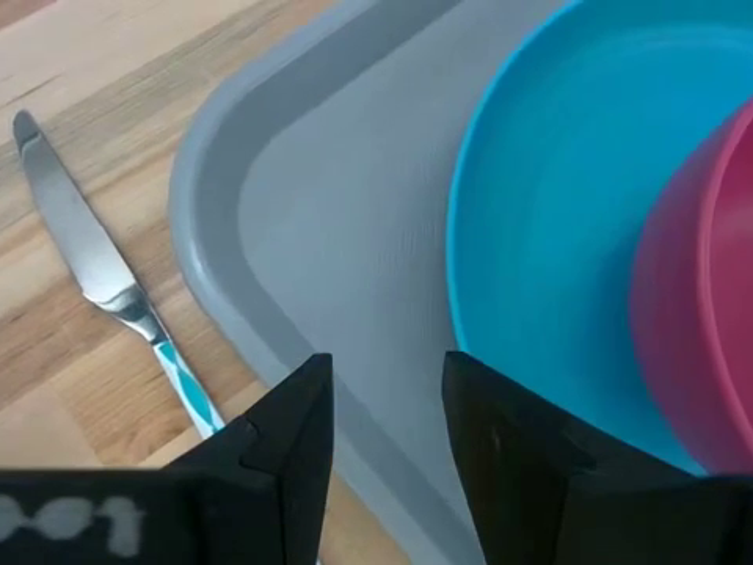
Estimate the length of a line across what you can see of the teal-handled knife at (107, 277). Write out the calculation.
Physical span ≈ 2.0 cm
Opposite edges: (82, 294), (127, 265)
Span in the image = sqrt((127 - 82)^2 + (294 - 265)^2) = 54 px
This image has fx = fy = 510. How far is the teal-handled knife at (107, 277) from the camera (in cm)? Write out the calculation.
Depth = focal length * physical span / span in the image = 510 * 2.0 / 54 = 18.9 cm
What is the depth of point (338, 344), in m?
0.20
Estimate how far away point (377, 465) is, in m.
0.17
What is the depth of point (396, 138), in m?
0.21
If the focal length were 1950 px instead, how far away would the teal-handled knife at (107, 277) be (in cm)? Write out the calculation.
Depth = focal length * physical span / span in the image = 1950 * 2.0 / 54 = 72.2 cm
